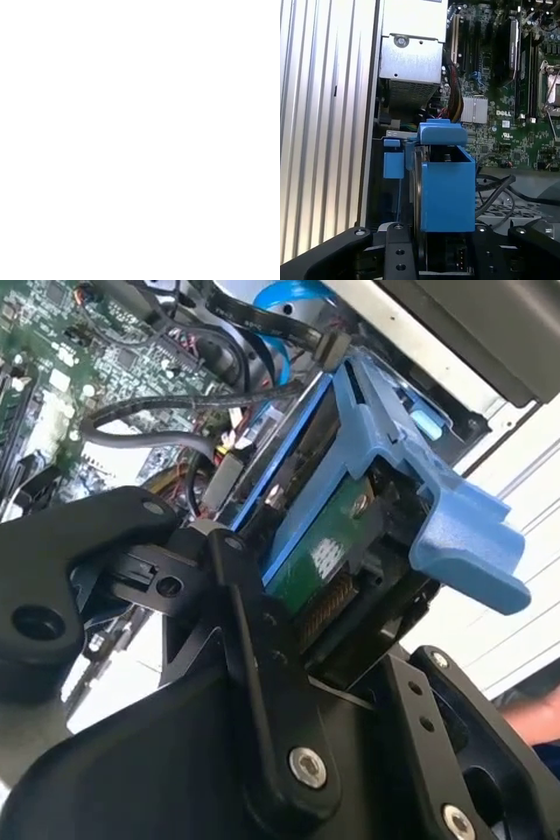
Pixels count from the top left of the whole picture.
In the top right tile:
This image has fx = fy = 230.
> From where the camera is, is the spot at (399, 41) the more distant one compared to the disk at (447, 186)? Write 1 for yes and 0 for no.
1
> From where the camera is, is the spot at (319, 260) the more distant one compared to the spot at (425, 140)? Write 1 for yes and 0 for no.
0
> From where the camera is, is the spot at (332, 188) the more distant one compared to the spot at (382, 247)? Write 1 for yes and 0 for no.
1
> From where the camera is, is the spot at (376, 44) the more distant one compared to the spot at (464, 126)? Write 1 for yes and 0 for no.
0
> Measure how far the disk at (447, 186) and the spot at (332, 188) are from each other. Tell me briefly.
approx 31.1 cm
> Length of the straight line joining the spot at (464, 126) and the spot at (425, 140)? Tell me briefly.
28.6 cm
